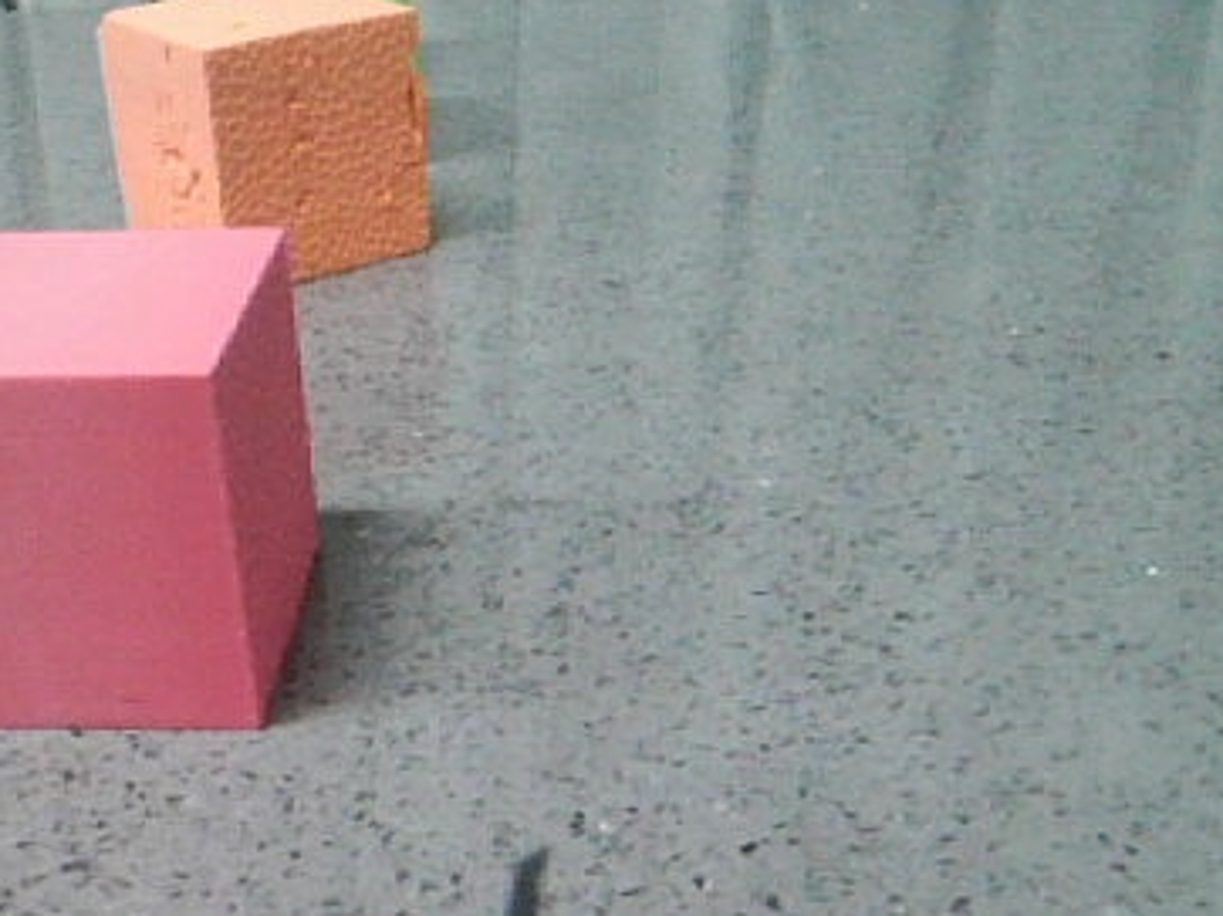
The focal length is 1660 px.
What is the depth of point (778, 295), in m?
0.400
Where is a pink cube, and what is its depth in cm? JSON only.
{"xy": [55, 420], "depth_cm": 23.3}
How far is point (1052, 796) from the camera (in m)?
0.234
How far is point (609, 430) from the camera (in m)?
0.342
